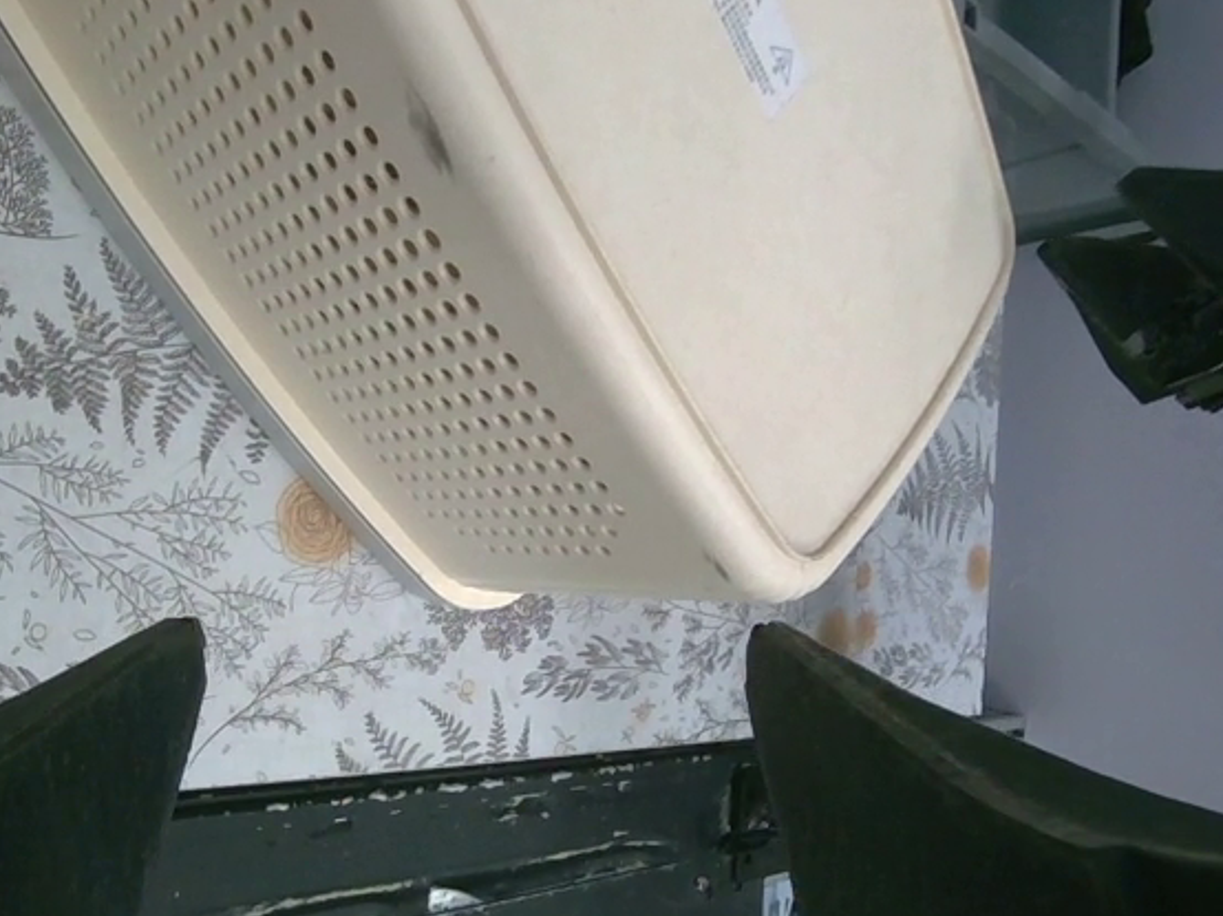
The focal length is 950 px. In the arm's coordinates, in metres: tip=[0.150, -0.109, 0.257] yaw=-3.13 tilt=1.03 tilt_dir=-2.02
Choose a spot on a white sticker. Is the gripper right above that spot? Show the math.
White sticker: at (762, 49)
Spot straight below the gripper: (75, 568)
Gap right in the image ≈ 0.151 m
Gap up in the image ≈ 0.164 m
Image right, in the arm's axes = (cos(yaw), sin(yaw)) = (cos(-3.13), sin(-3.13)) = (-1.000, -0.012)
Image up, in the arm's axes = (-sin(yaw), cos(yaw)) = (0.012, -1.000)
Move = gap right × image right + gap up × image up = 0.151 × (-1.000, -0.012) + 0.164 × (0.012, -1.000) = (-0.149, -0.166) m
Goal = tip + move = (0.150, -0.109) + (-0.149, -0.166) = (0.001, -0.275) m
Distance to move = √((-0.149)² + (-0.166)²) = 0.223 m
Lined up (within 0.02 m)? 0.223 ≥ 0.02, so no
